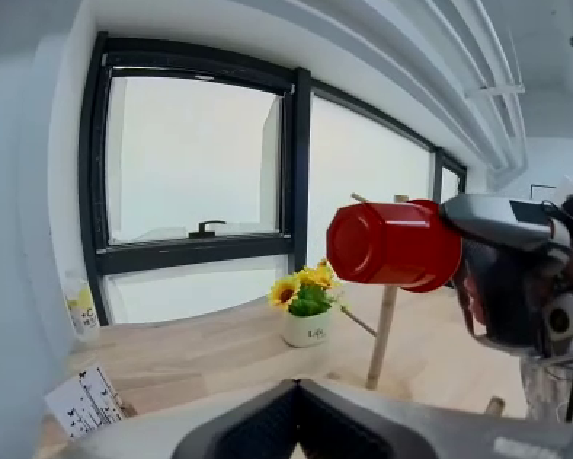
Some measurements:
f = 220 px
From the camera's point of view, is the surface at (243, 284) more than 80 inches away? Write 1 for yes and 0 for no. 0
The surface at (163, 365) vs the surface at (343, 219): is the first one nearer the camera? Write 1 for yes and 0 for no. 0
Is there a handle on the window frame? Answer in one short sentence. Yes, there is a dark handle on the window frame.
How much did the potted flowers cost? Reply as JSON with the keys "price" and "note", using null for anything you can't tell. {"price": null, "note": "The price can't be told from the photo."}
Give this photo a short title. Robot gripper and red cup by a window
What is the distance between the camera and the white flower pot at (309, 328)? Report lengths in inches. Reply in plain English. The camera is 18.0 inches from the white flower pot at (309, 328).
